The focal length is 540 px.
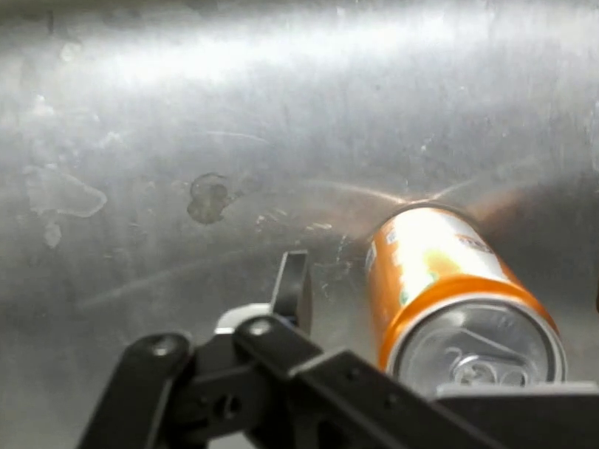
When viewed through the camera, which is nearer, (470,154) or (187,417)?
(187,417)

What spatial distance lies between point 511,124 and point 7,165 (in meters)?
0.217

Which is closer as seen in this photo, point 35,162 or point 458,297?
point 458,297

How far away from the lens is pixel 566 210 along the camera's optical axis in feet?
0.775

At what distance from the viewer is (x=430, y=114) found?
0.755 ft

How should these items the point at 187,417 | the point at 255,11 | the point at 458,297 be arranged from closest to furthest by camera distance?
1. the point at 187,417
2. the point at 458,297
3. the point at 255,11

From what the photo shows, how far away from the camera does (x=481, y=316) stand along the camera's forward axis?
0.501ft

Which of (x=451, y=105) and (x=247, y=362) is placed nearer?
(x=247, y=362)

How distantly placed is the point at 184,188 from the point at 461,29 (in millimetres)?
137

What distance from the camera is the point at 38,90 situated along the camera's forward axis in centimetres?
23.5

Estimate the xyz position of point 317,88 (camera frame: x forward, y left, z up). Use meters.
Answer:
(0.230, -0.008, 0.058)

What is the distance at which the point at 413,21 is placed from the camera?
222mm

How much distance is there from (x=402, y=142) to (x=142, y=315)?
141 mm

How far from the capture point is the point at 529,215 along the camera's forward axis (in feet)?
0.780

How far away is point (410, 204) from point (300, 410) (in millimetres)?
156

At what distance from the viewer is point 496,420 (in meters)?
0.089

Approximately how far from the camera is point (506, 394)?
95 millimetres

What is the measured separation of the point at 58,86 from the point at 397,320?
6.74 inches

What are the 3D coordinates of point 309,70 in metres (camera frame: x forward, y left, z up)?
(0.228, -0.005, 0.065)

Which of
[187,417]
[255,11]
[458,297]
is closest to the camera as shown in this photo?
[187,417]

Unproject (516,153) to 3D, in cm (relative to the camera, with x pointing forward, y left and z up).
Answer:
(23.2, -9.6, 3.2)

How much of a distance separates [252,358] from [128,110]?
0.157 meters

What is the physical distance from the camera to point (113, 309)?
25.5cm
